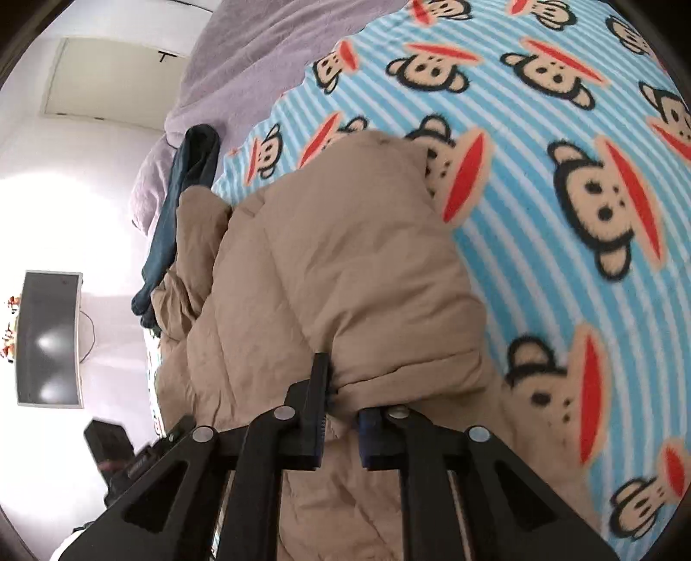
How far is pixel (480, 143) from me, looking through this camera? About 0.133 meters.
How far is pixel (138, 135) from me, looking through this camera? About 1.674 meters.
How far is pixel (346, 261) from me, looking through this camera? About 0.120 meters.
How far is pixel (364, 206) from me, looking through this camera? About 0.123 meters.
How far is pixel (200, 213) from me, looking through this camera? About 0.244 meters.
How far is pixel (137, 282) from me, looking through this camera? About 1.306 meters.
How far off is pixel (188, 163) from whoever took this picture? About 0.397 meters.
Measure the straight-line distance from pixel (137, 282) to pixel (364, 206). About 1.722 meters.
